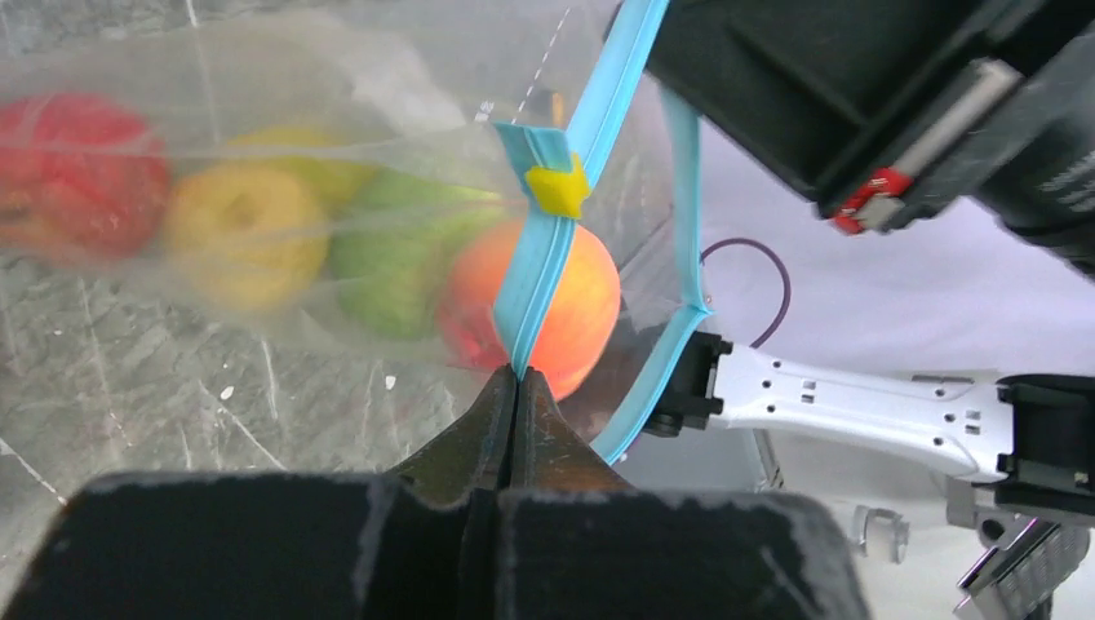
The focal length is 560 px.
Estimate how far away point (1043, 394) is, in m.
0.369
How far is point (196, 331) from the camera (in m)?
0.306
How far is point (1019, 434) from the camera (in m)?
0.371
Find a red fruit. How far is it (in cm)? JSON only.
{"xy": [85, 177], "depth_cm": 27.1}
